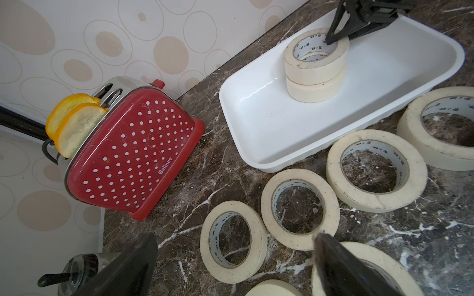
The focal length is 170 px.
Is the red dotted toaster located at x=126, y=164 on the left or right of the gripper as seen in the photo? Left!
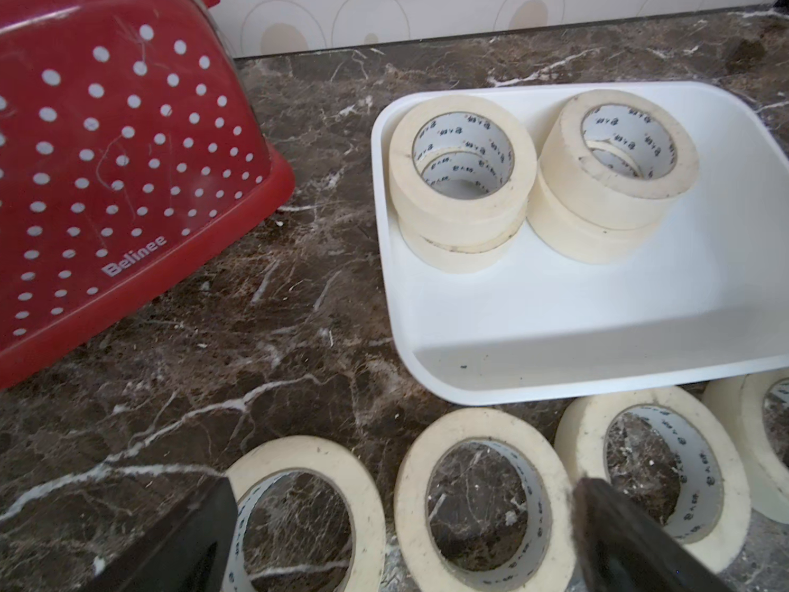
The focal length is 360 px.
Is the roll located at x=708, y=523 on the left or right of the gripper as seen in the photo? Right!
